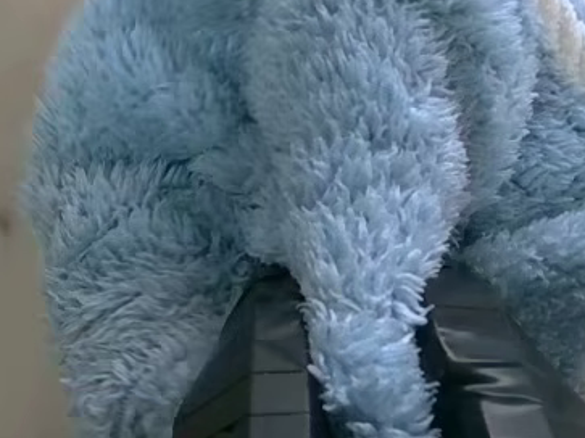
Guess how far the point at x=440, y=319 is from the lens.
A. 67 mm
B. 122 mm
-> A
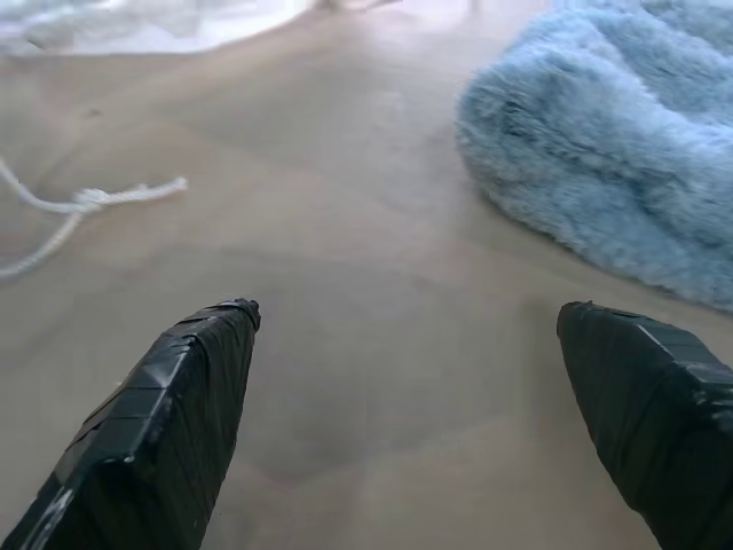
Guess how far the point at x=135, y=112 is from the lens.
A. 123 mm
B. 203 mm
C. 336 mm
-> B
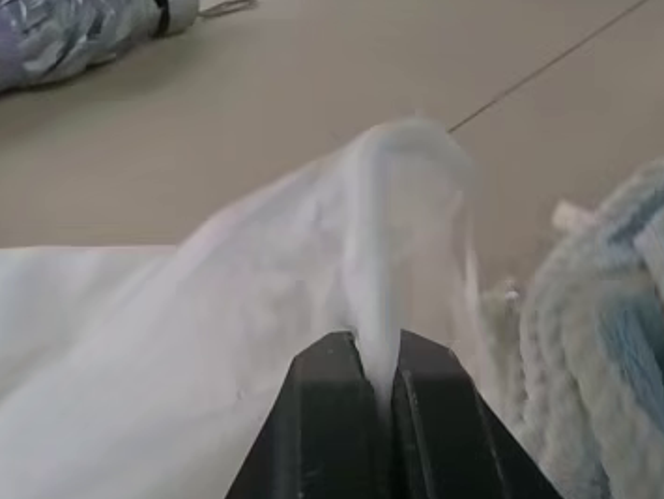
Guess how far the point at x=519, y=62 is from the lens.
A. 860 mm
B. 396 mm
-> B
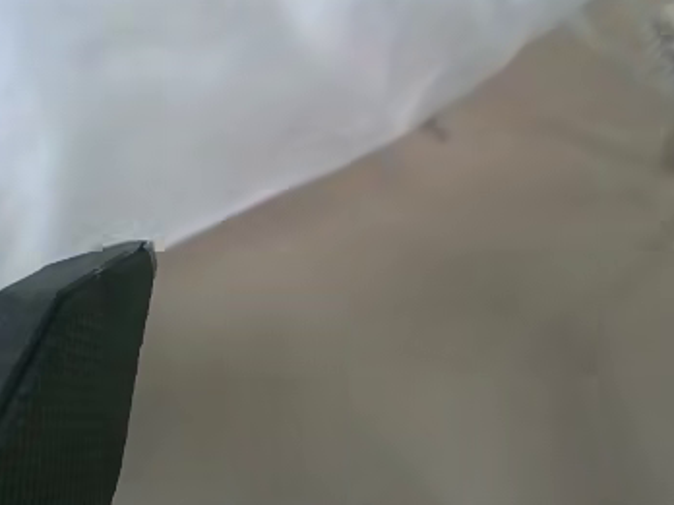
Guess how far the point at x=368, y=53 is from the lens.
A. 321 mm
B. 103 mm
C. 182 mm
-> C
